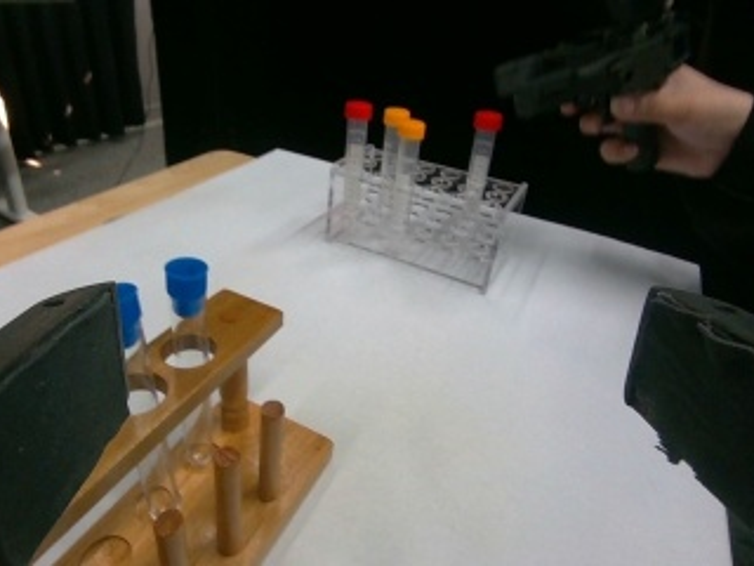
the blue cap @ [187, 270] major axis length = 2 cm
